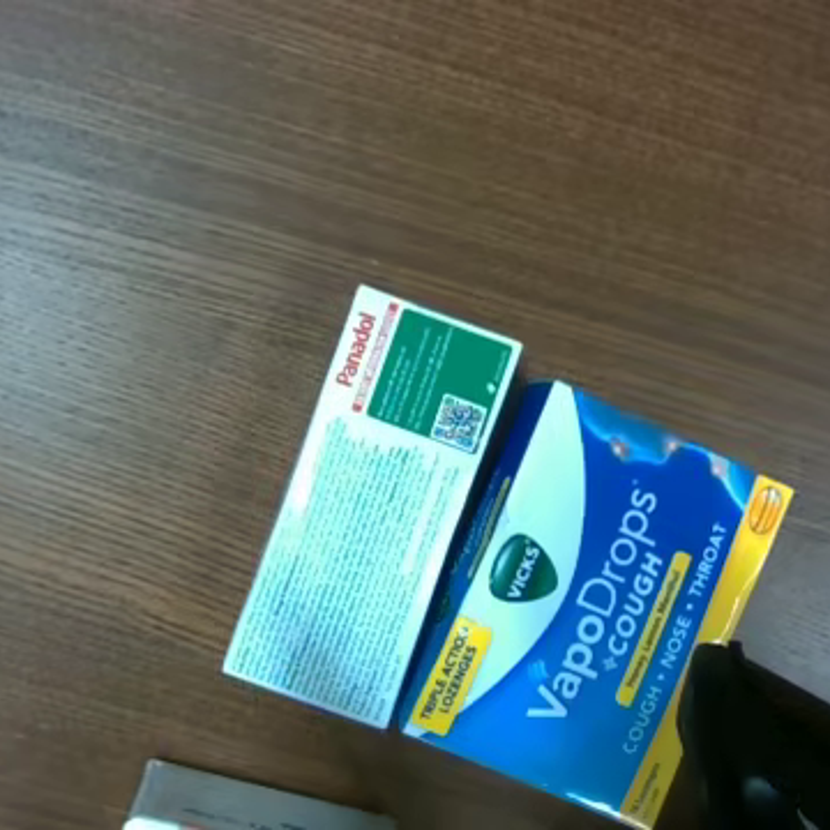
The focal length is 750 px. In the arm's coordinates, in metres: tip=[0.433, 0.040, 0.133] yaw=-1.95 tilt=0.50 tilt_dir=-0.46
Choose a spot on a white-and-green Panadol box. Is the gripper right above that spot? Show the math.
White-and-green Panadol box: at (372, 508)
Where the gripper would land: (302, 551)
Offset right in the picture: about 0.020 m
Offset up in the picture: about 0.013 m
Picture right, in the arm's axes = (cos(yaw), sin(yaw)) = (cos(-1.95), sin(-1.95)) = (-0.370, -0.929)
Picture up, in the arm's axes = (-sin(yaw), cos(yaw)) = (0.929, -0.370)
Move = offset right * picture right + offset up * picture up = 0.020 * (-0.370, -0.929) + 0.013 * (0.929, -0.370) = (0.005, -0.023) m
Goal = tip + move = (0.433, 0.040) + (0.005, -0.023) = (0.438, 0.017) m
Length of the move = sqrt(0.005^2 + (-0.023)^2) = 0.024 m
Lined up (within 0.02 m)? 0.024 >= 0.02, so no
